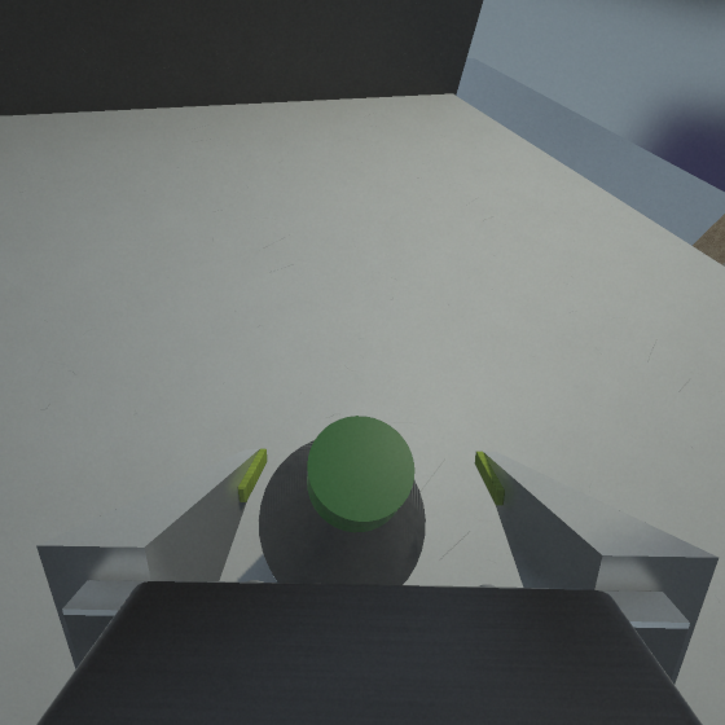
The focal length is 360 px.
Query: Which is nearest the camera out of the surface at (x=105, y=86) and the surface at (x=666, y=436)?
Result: surface at (x=666, y=436)
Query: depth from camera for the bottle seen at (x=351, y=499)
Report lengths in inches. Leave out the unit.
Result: 4
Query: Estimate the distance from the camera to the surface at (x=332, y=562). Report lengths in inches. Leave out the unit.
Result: 4
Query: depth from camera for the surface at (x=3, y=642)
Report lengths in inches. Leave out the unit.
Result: 8
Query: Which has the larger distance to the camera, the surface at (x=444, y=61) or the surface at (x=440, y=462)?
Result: surface at (x=444, y=61)
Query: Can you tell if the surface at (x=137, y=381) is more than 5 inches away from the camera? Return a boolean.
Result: True
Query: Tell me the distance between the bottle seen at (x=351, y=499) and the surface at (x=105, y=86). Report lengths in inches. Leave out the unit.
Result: 29
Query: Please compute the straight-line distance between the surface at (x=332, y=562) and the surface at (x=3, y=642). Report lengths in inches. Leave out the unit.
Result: 9
